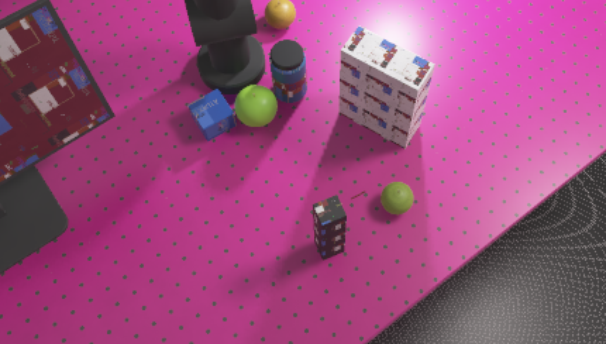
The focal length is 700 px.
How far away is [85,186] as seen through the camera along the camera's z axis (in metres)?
1.351

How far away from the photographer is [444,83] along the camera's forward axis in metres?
1.414

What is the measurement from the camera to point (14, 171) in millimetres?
1218

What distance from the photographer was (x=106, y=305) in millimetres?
1262

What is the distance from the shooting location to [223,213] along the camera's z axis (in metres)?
1.320

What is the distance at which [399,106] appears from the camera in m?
1.229

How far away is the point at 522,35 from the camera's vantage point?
1455 millimetres
